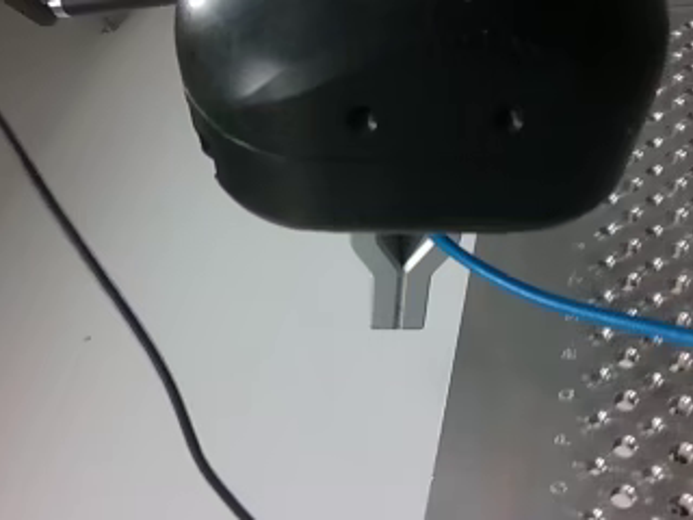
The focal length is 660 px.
Q: Give me the depth of the point at 497,306.
A: 0.31 m B: 0.56 m
A: A: 0.31 m
Q: If you measured straight from the point at 180,341 to the point at 497,306 with a ruler, what would you get?
A: 0.50 m B: 0.71 m C: 1.00 m D: 1.42 m
A: C: 1.00 m
Q: Work out how much farther the point at 29,105 lies from the camera than the point at 180,341 does.
A: 1.02 m B: 2.09 m C: 1.46 m D: 0.71 m
A: D: 0.71 m
